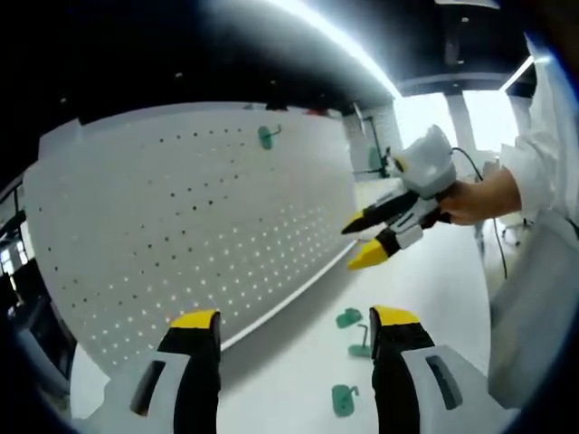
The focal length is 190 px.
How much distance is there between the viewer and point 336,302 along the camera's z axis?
33.4cm

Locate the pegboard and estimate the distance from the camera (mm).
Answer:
(180, 227), 225 mm

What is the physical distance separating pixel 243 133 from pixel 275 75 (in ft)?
10.320

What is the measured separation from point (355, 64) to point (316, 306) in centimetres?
394.9

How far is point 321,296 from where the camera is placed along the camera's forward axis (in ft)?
1.201

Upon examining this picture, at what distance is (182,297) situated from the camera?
22.3cm

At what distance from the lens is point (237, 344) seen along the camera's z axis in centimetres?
27.2

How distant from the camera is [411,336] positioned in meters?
0.066

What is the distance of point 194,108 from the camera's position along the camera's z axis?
2.256 metres

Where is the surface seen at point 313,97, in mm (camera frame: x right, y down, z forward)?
(444, -2625, 3436)

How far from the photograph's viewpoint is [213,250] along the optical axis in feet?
0.853

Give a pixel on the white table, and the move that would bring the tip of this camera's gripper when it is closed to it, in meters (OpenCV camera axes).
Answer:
(435, 270), offset (0.306, 0.054, 0.191)

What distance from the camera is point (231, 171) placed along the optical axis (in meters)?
0.277

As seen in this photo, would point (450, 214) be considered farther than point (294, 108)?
No

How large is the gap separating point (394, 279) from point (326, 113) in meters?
4.683

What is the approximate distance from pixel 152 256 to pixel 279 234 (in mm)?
219

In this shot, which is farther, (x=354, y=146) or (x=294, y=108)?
(x=354, y=146)

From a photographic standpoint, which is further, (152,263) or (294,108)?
(294,108)

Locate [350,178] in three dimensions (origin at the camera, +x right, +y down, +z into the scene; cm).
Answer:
(17.1, -12.6, 53.9)
